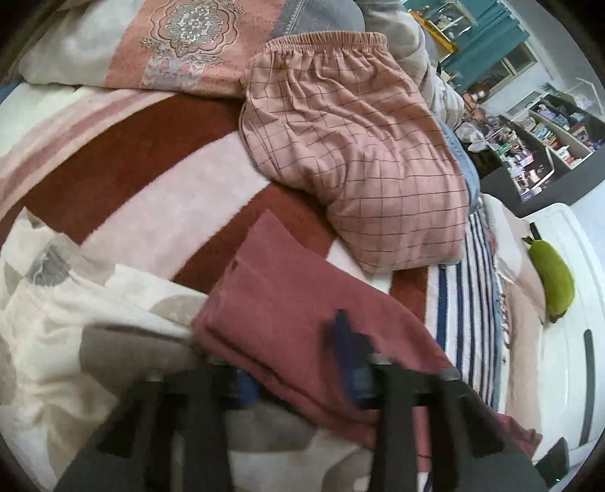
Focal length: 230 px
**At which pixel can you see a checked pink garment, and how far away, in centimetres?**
(351, 151), 16.5 cm

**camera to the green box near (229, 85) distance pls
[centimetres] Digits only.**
No green box in view.

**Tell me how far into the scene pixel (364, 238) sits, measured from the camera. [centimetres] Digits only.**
18.5

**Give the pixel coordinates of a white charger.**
Not in view.

